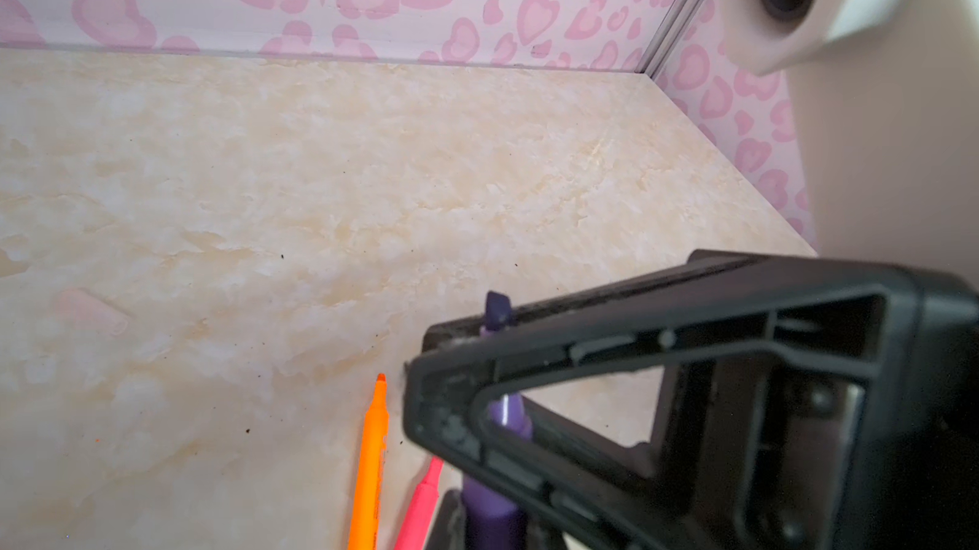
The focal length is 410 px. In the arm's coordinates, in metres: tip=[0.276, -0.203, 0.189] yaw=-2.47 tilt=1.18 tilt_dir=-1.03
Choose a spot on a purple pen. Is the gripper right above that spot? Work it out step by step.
Purple pen: at (494, 515)
Where the gripper would land: (489, 516)
Offset right in the picture ≈ -0.003 m
Offset up in the picture ≈ -0.003 m
Picture right, in the arm's axes = (cos(yaw), sin(yaw)) = (cos(-2.47), sin(-2.47)) = (-0.783, -0.622)
Picture up, in the arm's axes = (-sin(yaw), cos(yaw)) = (0.622, -0.783)
Move = offset right × picture right + offset up × picture up = -0.003 × (-0.783, -0.622) + (-0.003) × (0.622, -0.783) = (0.000, 0.004) m
New position = tip + move = (0.276, -0.203) + (0.000, 0.004) = (0.276, -0.199) m
Distance to move = √(0.000² + 0.004²) = 0.004 m
Lined up (within 0.02 m)? 0.004 < 0.02, so yes
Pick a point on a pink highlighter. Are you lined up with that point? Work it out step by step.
Pink highlighter: at (412, 535)
Where the gripper would land: (489, 516)
Offset right in the picture ≈ 0.010 m (measured parallel to the ground, though from here the point appears left of the landing spot)
Offset up in the picture ≈ 0.024 m (measured parallel to the ground, though from here the point appears below the landing spot)
Picture right, in the arm's axes = (cos(yaw), sin(yaw)) = (cos(-2.47), sin(-2.47)) = (-0.783, -0.622)
Picture up, in the arm's axes = (-sin(yaw), cos(yaw)) = (0.622, -0.783)
Move = offset right × picture right + offset up × picture up = 0.010 × (-0.783, -0.622) + 0.024 × (0.622, -0.783) = (0.007, -0.025) m
New position = tip + move = (0.276, -0.203) + (0.007, -0.025) = (0.283, -0.228) m
Distance to move = √(0.007² + (-0.025)²) = 0.026 m
Lined up (within 0.02 m)? 0.026 ≥ 0.02, so no
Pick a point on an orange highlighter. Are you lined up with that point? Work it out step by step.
Orange highlighter: at (367, 510)
Where the gripper would land: (489, 516)
Offset right in the picture ≈ -0.017 m
Offset up in the picture ≈ 0.034 m
Picture right, in the arm's axes = (cos(yaw), sin(yaw)) = (cos(-2.47), sin(-2.47)) = (-0.783, -0.622)
Picture up, in the arm's axes = (-sin(yaw), cos(yaw)) = (0.622, -0.783)
Move = offset right × picture right + offset up × picture up = -0.017 × (-0.783, -0.622) + 0.034 × (0.622, -0.783) = (0.034, -0.016) m
New position = tip + move = (0.276, -0.203) + (0.034, -0.016) = (0.310, -0.219) m
Distance to move = √(0.034² + (-0.016)²) = 0.038 m
Lined up (within 0.02 m)? 0.038 ≥ 0.02, so no
